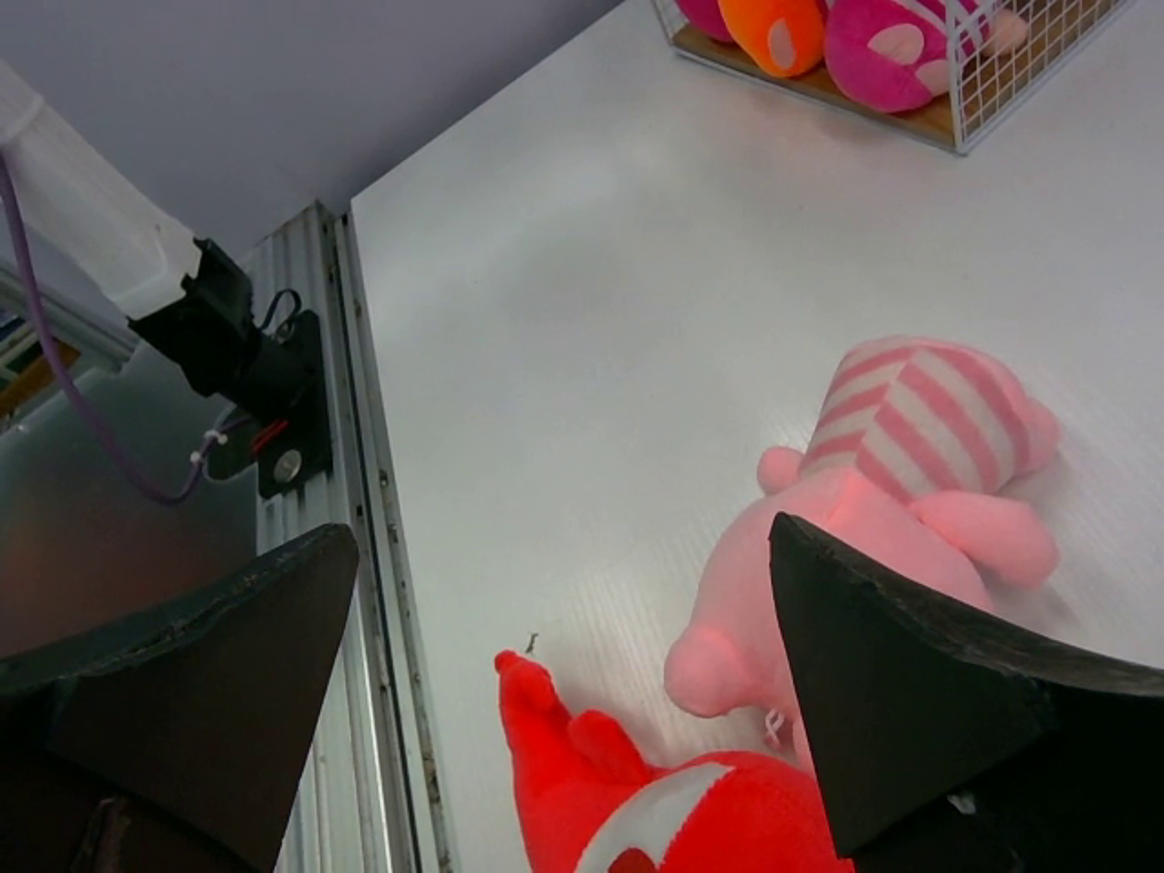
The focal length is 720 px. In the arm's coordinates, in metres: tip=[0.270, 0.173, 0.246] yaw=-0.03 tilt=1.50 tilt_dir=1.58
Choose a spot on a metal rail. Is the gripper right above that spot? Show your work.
Metal rail: at (386, 635)
Going straight down, the gripper lands at: (766, 729)
Error right in the picture ≈ -0.244 m
Error up in the picture ≈ 0.095 m
Picture right, in the arm's axes = (cos(yaw), sin(yaw)) = (cos(-0.03), sin(-0.03)) = (1.000, -0.030)
Picture up, in the arm's axes = (-sin(yaw), cos(yaw)) = (0.030, 1.000)
Move = error right · picture right + error up · picture up = -0.244 · (1.000, -0.030) + 0.095 · (0.030, 1.000) = (-0.241, 0.102) m
New position = tip + move = (0.270, 0.173) + (-0.241, 0.102) = (0.029, 0.275) m
Distance to move = √((-0.241)² + 0.102²) = 0.262 m
Lined up (within 0.02 m)? 0.262 ≥ 0.02, so no
